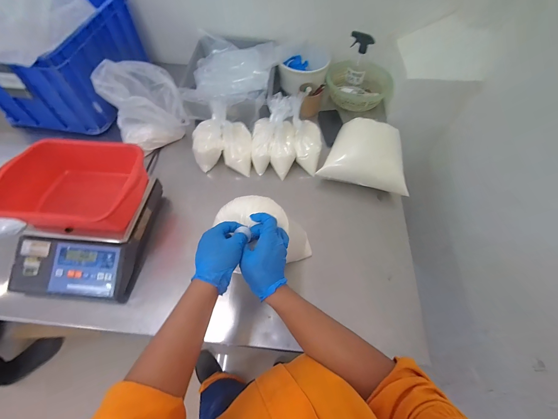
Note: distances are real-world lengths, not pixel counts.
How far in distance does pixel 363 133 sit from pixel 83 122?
91.9cm

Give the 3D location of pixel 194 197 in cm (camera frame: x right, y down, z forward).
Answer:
(-25.9, -3.8, 77.4)

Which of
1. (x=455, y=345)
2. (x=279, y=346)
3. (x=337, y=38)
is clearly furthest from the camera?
(x=337, y=38)

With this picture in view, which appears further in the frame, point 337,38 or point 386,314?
point 337,38

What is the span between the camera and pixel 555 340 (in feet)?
1.825

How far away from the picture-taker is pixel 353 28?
2.907 feet

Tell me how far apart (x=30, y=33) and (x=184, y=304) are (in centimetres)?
77.0

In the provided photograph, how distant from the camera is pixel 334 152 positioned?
78.7 cm

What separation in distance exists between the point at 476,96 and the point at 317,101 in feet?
1.644

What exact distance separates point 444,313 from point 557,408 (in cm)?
32.9

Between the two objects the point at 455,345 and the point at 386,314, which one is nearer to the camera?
the point at 386,314

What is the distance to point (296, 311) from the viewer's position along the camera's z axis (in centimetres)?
40.9

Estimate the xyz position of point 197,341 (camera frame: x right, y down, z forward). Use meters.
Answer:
(-0.117, 0.187, 0.357)

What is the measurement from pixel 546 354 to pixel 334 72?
1.058 m

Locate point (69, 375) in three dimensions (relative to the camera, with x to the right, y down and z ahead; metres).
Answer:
(-1.156, 0.918, 1.384)

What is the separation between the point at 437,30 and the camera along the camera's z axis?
98.6cm

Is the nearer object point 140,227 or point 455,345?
point 140,227

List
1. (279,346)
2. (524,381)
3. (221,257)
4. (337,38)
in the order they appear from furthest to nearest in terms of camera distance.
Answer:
1. (337,38)
2. (524,381)
3. (279,346)
4. (221,257)

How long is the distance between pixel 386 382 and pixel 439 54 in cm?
121.3

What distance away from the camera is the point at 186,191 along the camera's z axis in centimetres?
77.7

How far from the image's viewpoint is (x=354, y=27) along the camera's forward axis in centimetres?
88.2

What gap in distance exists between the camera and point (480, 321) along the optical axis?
737 millimetres

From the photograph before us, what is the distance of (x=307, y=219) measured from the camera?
0.759 m
